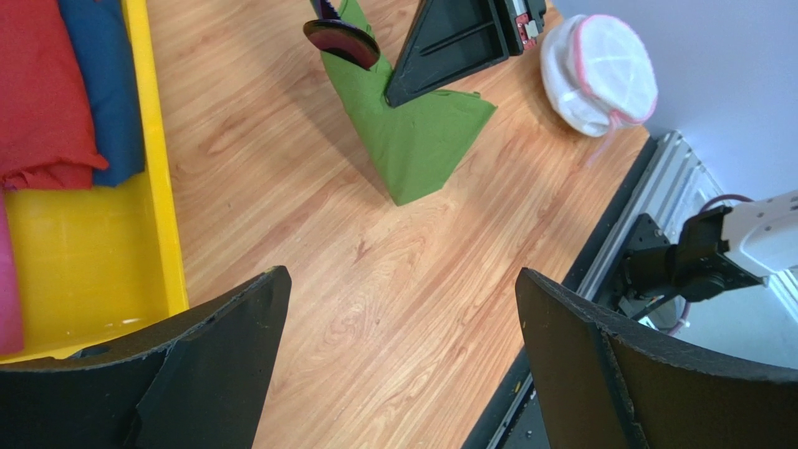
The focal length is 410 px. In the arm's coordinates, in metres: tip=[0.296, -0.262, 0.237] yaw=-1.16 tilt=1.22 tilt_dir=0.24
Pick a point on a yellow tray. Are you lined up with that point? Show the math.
Yellow tray: pixel (159, 187)
Where the gripper would land if it went straight down: (294, 321)
Offset right in the picture ~ -0.108 m
Offset up in the picture ~ 0.078 m
Picture right, in the arm's axes = (cos(yaw), sin(yaw)) = (cos(-1.16), sin(-1.16)) = (0.399, -0.917)
Picture up, in the arm's axes = (-sin(yaw), cos(yaw)) = (0.917, 0.399)
Move = offset right * picture right + offset up * picture up = -0.108 * (0.399, -0.917) + 0.078 * (0.917, 0.399) = (0.028, 0.130) m
New position = tip + move = (0.296, -0.262) + (0.028, 0.130) = (0.324, -0.132) m
Distance to move = sqrt(0.028**2 + 0.130**2) = 0.133 m
Lined up (within 0.02 m)? 0.133 >= 0.02, so no
